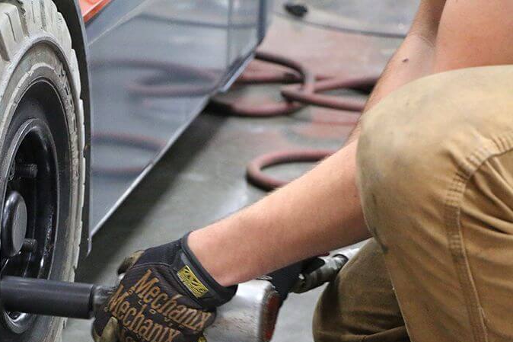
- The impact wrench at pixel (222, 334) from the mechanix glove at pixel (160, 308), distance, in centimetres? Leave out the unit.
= 8.5
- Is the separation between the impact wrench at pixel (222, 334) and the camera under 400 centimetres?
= yes
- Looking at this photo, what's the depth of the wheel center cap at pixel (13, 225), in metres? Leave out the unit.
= 1.870
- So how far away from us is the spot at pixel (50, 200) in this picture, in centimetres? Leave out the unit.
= 202.2
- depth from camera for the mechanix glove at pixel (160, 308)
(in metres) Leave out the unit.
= 1.789
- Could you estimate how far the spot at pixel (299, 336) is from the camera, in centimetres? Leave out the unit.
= 231.0
